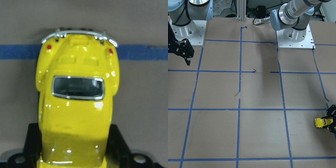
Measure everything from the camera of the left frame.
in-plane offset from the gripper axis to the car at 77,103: right by 0 cm and up by 3 cm
